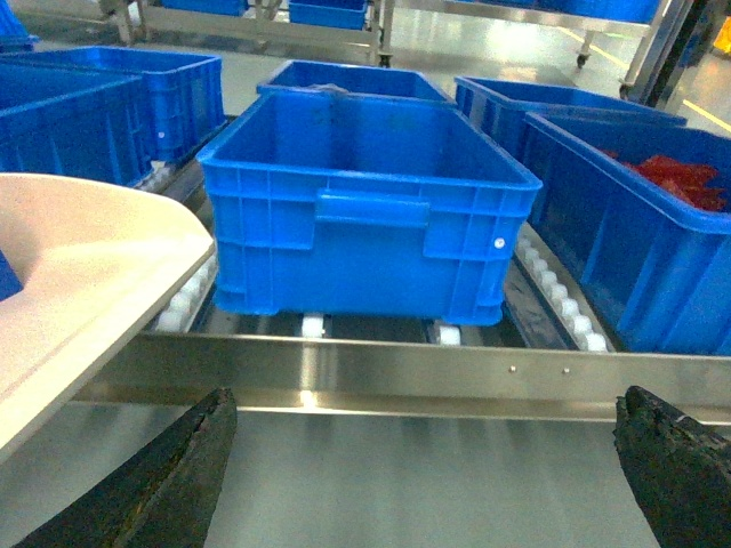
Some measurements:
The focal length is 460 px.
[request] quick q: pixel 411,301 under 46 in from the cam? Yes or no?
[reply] yes
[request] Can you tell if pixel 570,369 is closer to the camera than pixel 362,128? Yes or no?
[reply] yes
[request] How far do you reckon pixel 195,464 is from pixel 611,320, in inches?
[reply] 22.3 in
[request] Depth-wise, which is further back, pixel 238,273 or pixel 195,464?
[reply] pixel 238,273
